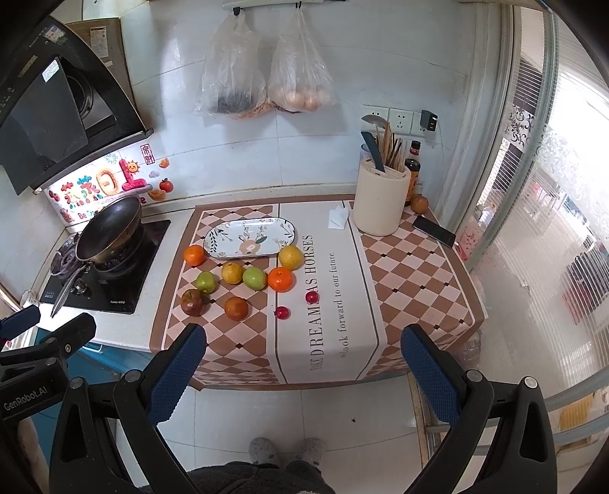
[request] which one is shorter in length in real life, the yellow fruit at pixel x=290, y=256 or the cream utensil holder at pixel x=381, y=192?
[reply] The yellow fruit.
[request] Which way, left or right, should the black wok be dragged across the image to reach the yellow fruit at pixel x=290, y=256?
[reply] Right.
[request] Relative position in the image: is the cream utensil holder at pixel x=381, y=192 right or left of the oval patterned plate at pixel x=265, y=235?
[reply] Right.
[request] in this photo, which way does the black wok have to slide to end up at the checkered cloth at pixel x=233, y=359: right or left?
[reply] Right.
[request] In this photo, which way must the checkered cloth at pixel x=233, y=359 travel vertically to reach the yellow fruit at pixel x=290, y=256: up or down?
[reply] Up.
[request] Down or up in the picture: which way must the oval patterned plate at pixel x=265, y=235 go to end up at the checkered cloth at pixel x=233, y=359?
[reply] Down.
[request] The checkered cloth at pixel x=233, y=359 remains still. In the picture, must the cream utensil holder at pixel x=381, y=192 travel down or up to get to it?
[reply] Down.
